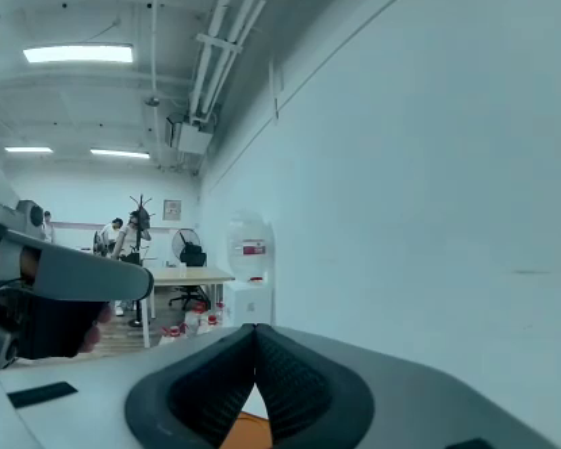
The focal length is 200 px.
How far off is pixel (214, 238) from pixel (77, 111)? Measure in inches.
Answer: 142.5 in
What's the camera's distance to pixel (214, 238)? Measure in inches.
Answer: 128.4 in
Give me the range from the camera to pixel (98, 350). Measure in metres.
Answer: 1.368 m
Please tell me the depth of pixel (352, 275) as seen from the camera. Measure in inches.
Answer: 33.3 in
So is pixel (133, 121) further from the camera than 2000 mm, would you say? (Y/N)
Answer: Y
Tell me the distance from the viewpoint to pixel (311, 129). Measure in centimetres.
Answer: 112.4 cm
